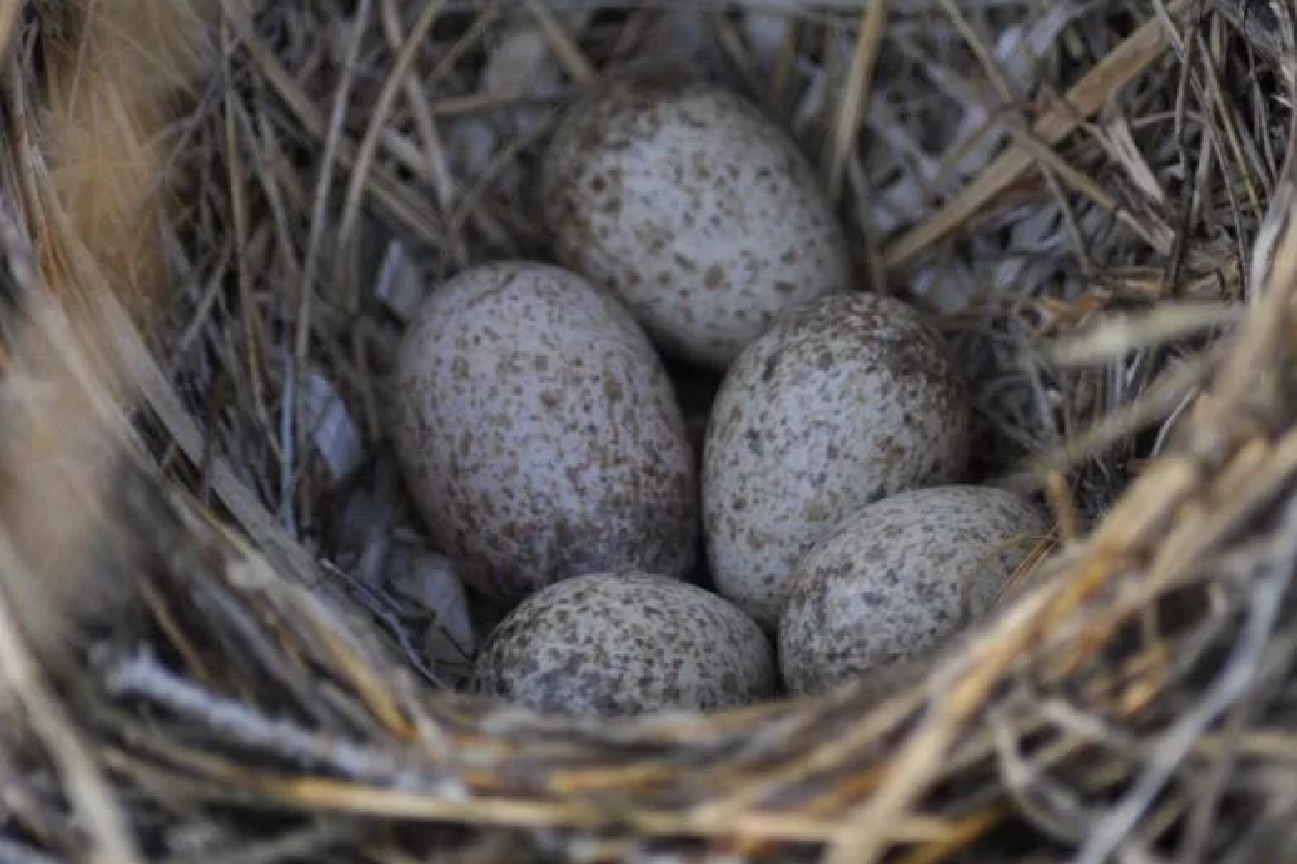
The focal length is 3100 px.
- the speckled egg seen at (540, 432) est. width: 2 cm
- the smallest egg seen at (626, 650) camera distance: 18 cm
- range to the speckled egg seen at (540, 432): 20 cm
